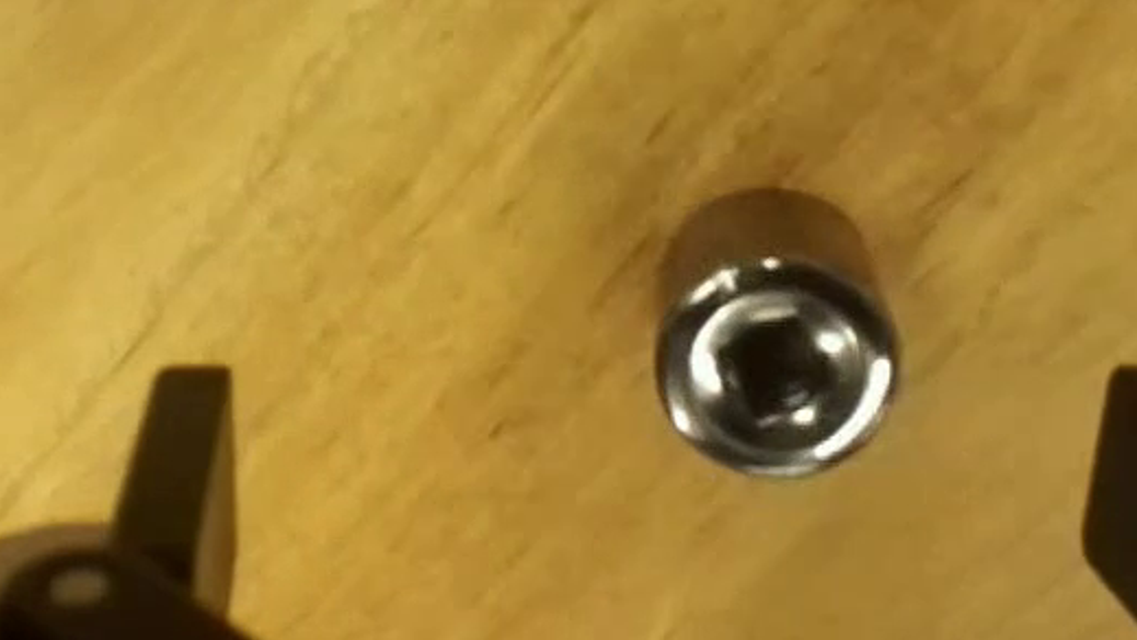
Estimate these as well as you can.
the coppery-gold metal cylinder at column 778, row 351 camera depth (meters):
0.190
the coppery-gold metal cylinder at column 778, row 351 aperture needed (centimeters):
2.7
